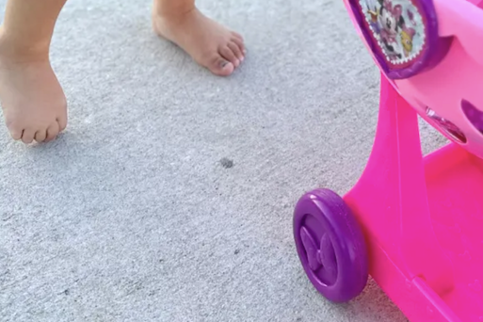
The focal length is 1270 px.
| the pink plastic post at pixel (408, 188) width (real) | 66 mm |
| straight-line distance the heart shape on cart side at pixel (392, 14) to the pink plastic post at pixel (408, 188) | 216 mm |
